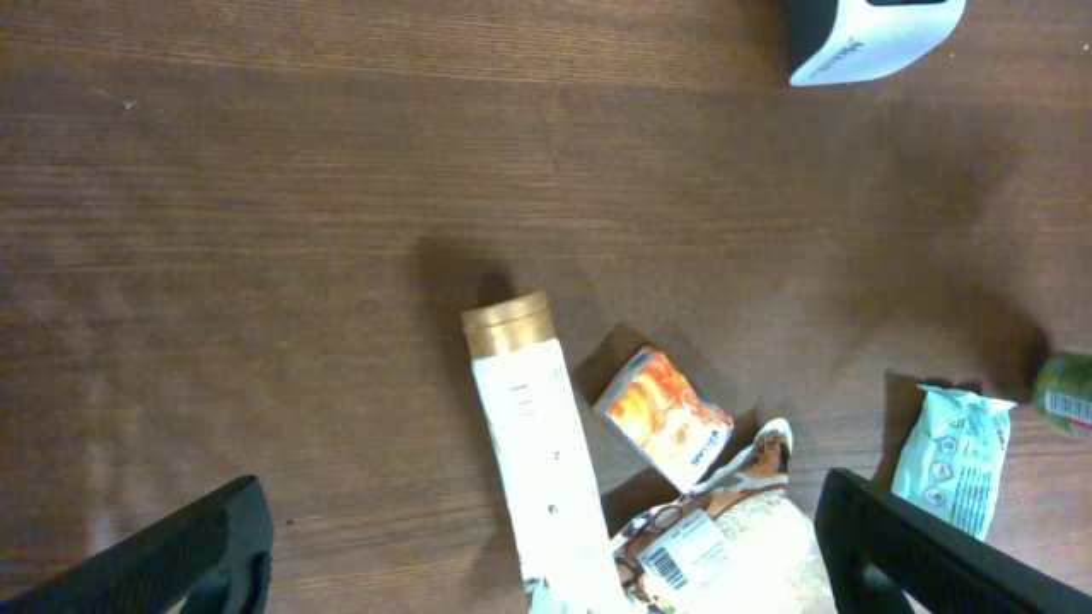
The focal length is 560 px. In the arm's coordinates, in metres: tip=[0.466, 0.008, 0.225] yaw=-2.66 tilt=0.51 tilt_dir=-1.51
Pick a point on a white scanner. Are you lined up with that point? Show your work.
White scanner: at (859, 40)
Going straight down, the gripper lands at: (456, 365)
Gap right in the picture ≈ 0.223 m
Gap up in the picture ≈ 0.191 m
Picture right, in the arm's axes = (cos(yaw), sin(yaw)) = (cos(-2.66), sin(-2.66)) = (-0.886, -0.463)
Picture up, in the arm's axes = (-sin(yaw), cos(yaw)) = (0.463, -0.886)
Move = gap right × picture right + gap up × picture up = 0.223 × (-0.886, -0.463) + 0.191 × (0.463, -0.886) = (-0.109, -0.272) m
Goal = tip + move = (0.466, 0.008) + (-0.109, -0.272) = (0.357, -0.264) m
Length of the move = √((-0.109)² + (-0.272)²) = 0.293 m
Lined up (within 0.02 m)? 0.293 ≥ 0.02, so no
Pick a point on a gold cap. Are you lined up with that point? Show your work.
Gold cap: at (505, 326)
Going straight down, the gripper lands at: (456, 365)
Gap right in the picture ≈ 0.021 m
Gap up in the picture ≈ 0.024 m
Picture right, in the arm's axes = (cos(yaw), sin(yaw)) = (cos(-2.66), sin(-2.66)) = (-0.886, -0.463)
Picture up, in the arm's axes = (-sin(yaw), cos(yaw)) = (0.463, -0.886)
Move = gap right × picture right + gap up × picture up = 0.021 × (-0.886, -0.463) + 0.024 × (0.463, -0.886) = (-0.007, -0.031) m
Goal = tip + move = (0.466, 0.008) + (-0.007, -0.031) = (0.459, -0.023) m
Length of the move = √((-0.007)² + (-0.031)²) = 0.032 m
Lined up (within 0.02 m)? 0.032 ≥ 0.02, so no
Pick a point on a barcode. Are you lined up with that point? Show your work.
Barcode: at (666, 565)
Going straight down, the gripper lands at: (456, 365)
Gap right in the picture ≈ 0.120 m
Gap up in the picture ≈ -0.114 m
Picture right, in the arm's axes = (cos(yaw), sin(yaw)) = (cos(-2.66), sin(-2.66)) = (-0.886, -0.463)
Picture up, in the arm's axes = (-sin(yaw), cos(yaw)) = (0.463, -0.886)
Move = gap right × picture right + gap up × picture up = 0.120 × (-0.886, -0.463) + (-0.114) × (0.463, -0.886) = (-0.159, 0.045) m
Goal = tip + move = (0.466, 0.008) + (-0.159, 0.045) = (0.307, 0.053) m
Length of the move = √((-0.159)² + 0.045²) = 0.165 m
Lined up (within 0.02 m)? 0.165 ≥ 0.02, so no
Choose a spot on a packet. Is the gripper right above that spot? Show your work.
Packet: at (952, 451)
Going straight down, the gripper lands at: (456, 365)
Gap right in the picture ≈ 0.334 m
Gap up in the picture ≈ -0.060 m
Picture right, in the arm's axes = (cos(yaw), sin(yaw)) = (cos(-2.66), sin(-2.66)) = (-0.886, -0.463)
Picture up, in the arm's axes = (-sin(yaw), cos(yaw)) = (0.463, -0.886)
Move = gap right × picture right + gap up × picture up = 0.334 × (-0.886, -0.463) + (-0.060) × (0.463, -0.886) = (-0.324, -0.101) m
Goal = tip + move = (0.466, 0.008) + (-0.324, -0.101) = (0.142, -0.093) m
Length of the move = √((-0.324)² + (-0.101)²) = 0.339 m
Lined up (within 0.02 m)? 0.339 ≥ 0.02, so no
